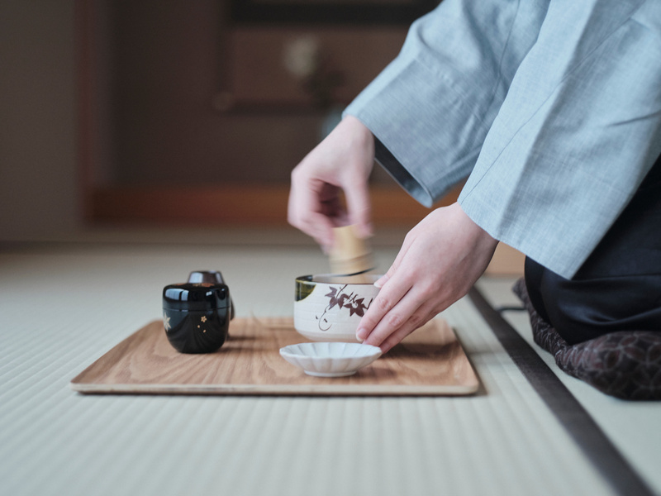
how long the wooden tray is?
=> ~39.5 cm
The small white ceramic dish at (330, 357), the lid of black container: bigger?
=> the small white ceramic dish
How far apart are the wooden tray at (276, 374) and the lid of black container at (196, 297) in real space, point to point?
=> ~13.0 cm
